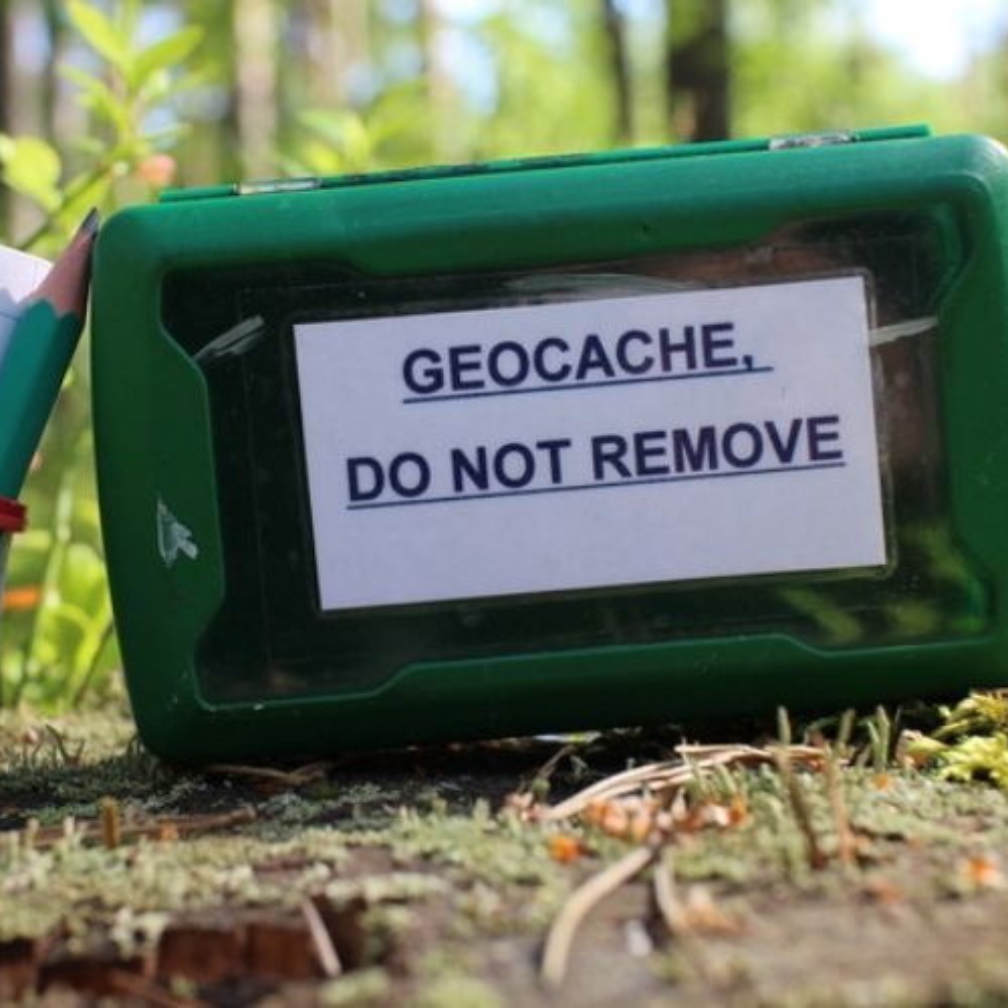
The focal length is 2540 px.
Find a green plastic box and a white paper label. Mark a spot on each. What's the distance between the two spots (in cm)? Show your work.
Green plastic box: at (577, 442), depth: about 38.9 cm
White paper label: at (593, 442), depth: about 38.8 cm
Gap in the image plane: about 0.2 cm
Depth gap = 38.9 - 38.8 = 0.1 cm
Distance = sqrt(gap in the image plane^2 + depth gap^2) = sqrt(0.2^2 + 0.1^2) = 0.2 cm
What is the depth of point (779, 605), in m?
0.389
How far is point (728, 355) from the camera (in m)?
0.387
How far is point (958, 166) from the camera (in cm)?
38.2
